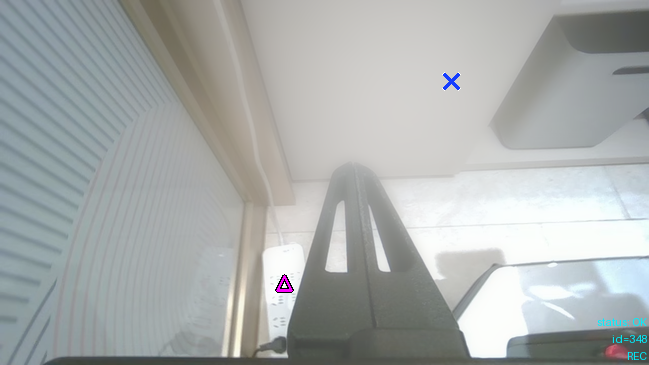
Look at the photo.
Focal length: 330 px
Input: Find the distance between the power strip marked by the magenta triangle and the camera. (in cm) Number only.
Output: 70.9
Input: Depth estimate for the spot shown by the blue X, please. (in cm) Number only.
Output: 53.7
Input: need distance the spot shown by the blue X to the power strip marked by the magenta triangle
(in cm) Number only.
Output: 50.6
